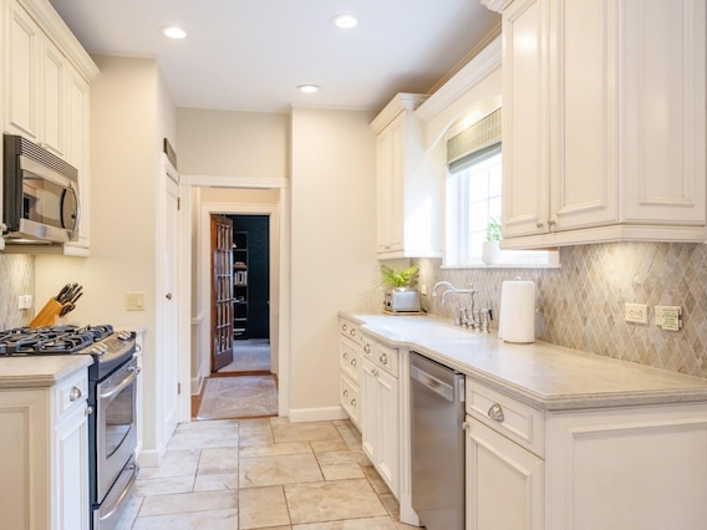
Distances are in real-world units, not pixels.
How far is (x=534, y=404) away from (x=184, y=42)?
2.96 m

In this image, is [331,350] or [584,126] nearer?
[584,126]

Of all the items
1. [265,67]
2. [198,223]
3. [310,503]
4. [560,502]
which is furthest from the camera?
[198,223]

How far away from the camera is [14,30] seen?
7.63ft

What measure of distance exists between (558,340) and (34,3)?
2.88 m

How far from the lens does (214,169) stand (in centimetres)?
454

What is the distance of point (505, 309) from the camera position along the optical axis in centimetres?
255

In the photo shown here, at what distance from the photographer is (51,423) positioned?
191 cm

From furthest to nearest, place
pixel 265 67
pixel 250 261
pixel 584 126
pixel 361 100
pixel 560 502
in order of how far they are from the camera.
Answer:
pixel 250 261
pixel 361 100
pixel 265 67
pixel 584 126
pixel 560 502

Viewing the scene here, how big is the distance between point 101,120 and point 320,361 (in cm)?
249

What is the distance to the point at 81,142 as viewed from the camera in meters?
3.20

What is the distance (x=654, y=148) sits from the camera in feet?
5.41

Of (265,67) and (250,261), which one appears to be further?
(250,261)

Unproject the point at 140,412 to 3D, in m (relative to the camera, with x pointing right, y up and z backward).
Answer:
(-1.39, -0.96, -3.42)

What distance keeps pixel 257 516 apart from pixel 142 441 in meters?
1.11

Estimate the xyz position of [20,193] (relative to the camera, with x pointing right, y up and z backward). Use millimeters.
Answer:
(-1422, 306, -2254)

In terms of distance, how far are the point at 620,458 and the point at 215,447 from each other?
3.02m

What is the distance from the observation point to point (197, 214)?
234 inches

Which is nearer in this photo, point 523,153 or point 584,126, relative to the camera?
point 584,126

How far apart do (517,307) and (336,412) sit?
2.49 m

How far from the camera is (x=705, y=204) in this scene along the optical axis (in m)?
1.66

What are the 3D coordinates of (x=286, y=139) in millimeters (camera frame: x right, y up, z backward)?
(-595, 1120, -4676)

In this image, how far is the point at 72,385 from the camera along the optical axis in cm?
210
